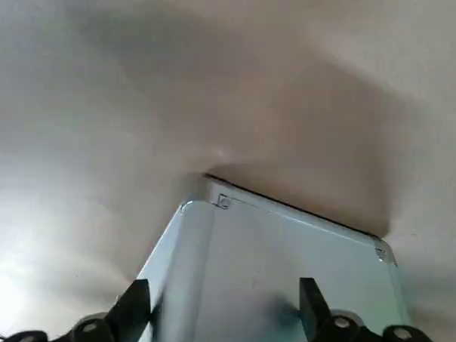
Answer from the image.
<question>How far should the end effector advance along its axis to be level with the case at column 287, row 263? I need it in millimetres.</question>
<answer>7</answer>
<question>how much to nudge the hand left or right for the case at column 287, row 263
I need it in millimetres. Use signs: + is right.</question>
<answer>+33</answer>
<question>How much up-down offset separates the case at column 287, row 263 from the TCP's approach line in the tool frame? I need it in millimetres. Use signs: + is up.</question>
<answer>+8</answer>
